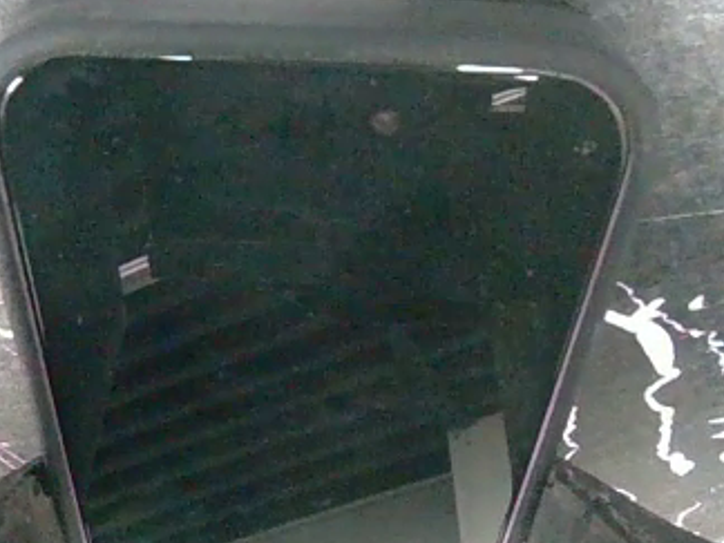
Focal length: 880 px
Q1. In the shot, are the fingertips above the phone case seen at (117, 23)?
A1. No.

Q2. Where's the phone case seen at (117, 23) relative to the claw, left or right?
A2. I'd say left.

